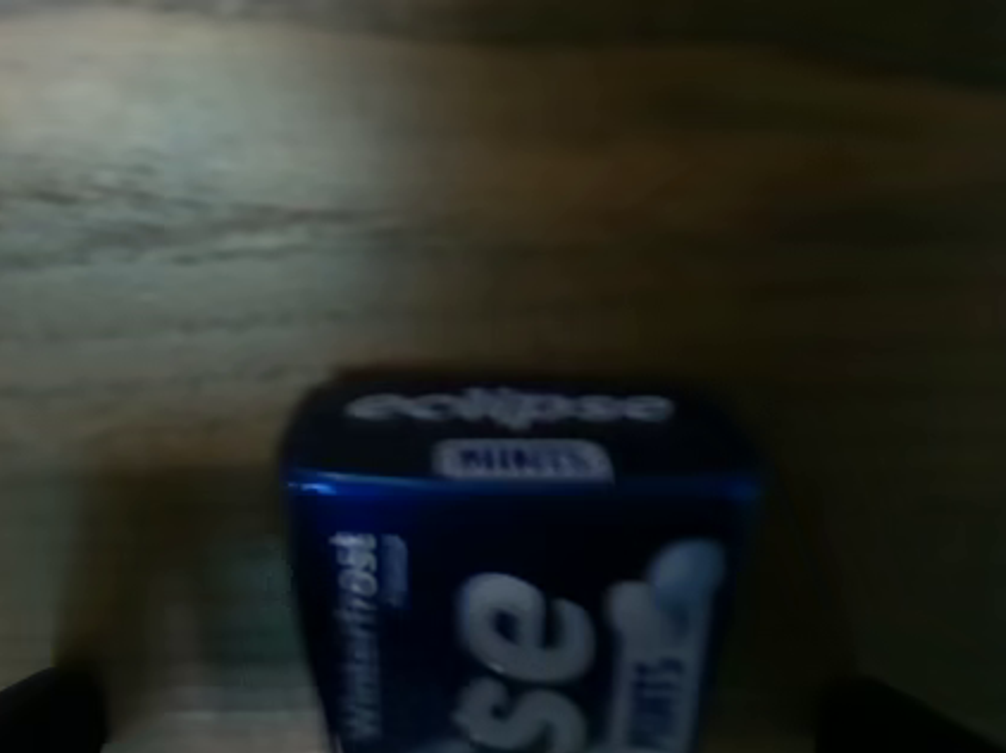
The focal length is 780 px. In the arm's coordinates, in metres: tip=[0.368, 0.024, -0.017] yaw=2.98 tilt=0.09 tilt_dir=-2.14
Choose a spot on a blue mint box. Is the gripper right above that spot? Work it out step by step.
Blue mint box: at (518, 599)
Going straight down, the gripper lands at: (467, 676)
Gap right in the picture ~ 0.002 m
Gap up in the picture ~ 0.029 m
Picture right, in the arm's axes = (cos(yaw), sin(yaw)) = (cos(2.98), sin(2.98)) = (-0.987, 0.161)
Picture up, in the arm's axes = (-sin(yaw), cos(yaw)) = (-0.161, -0.987)
Move = gap right * picture right + gap up * picture up = 0.002 * (-0.987, 0.161) + 0.029 * (-0.161, -0.987) = (-0.007, -0.028) m
New position = tip + move = (0.368, 0.024) + (-0.007, -0.028) = (0.361, -0.004) m
Distance to move = sqrt((-0.007)**2 + (-0.028)**2) = 0.029 m
Lined up (within 0.02 m)? 0.029 >= 0.02, so no
